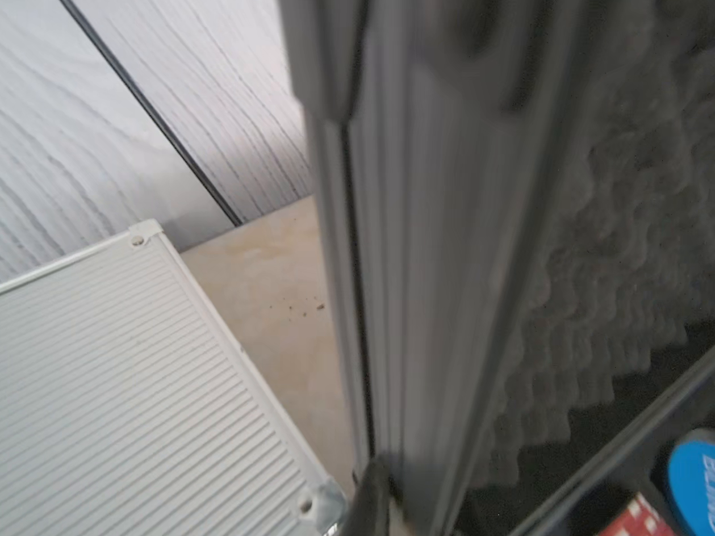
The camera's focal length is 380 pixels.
Measured from the camera, the spot at (8,118) is 26cm away.
Looking through the camera, the spot at (55,246) is about 30cm away.
The spot at (8,118) lies at a distance from the spot at (55,246) of about 8cm.
The straight-line distance between the spot at (154,36) and the spot at (9,252) is 17cm.
